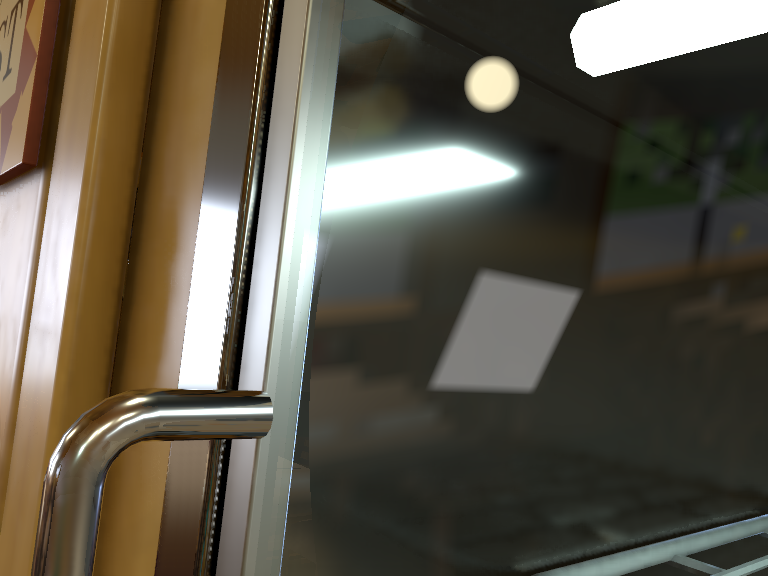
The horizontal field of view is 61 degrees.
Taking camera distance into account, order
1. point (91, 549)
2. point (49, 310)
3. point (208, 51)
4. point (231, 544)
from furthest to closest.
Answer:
point (49, 310), point (208, 51), point (231, 544), point (91, 549)

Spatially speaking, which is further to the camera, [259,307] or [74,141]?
[74,141]

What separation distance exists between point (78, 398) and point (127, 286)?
0.140ft

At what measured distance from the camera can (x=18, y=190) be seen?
1.040 feet

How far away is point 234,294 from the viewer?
15.2 centimetres

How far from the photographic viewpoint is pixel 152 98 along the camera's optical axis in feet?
0.80

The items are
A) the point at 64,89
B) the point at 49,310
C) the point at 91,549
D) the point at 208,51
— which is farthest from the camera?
the point at 64,89

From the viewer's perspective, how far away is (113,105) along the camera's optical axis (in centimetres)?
22.9

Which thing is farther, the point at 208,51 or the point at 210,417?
the point at 208,51

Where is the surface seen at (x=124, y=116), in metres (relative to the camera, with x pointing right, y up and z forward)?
(-0.092, 0.061, 0.232)

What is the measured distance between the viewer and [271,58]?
156mm

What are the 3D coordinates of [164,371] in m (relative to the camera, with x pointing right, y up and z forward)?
(-0.068, -0.026, 0.204)

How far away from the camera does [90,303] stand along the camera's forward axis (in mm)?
226

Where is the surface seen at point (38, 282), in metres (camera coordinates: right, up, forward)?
(-0.135, 0.002, 0.255)

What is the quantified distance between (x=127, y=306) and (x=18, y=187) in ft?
0.43

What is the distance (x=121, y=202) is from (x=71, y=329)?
0.155ft

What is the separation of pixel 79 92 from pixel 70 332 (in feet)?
0.30

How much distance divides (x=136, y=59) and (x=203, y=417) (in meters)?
0.16

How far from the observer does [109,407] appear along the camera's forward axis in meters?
0.12

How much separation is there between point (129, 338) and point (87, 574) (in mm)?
127

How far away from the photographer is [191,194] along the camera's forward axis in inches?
8.08

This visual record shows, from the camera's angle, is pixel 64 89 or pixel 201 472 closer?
pixel 201 472

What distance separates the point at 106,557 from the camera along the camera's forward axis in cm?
22.2
